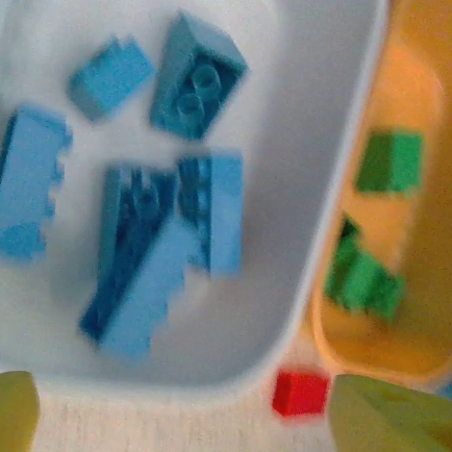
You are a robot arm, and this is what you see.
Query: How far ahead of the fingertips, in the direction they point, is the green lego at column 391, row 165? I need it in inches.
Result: 7.6
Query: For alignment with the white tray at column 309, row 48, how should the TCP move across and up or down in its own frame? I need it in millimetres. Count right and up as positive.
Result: [70, 69]
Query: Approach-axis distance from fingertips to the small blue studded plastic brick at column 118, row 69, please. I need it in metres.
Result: 0.121
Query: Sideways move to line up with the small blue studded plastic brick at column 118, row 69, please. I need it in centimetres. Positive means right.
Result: -2.9
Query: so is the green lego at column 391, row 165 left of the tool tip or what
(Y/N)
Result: N
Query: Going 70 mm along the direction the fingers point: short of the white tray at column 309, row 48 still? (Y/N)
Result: Y
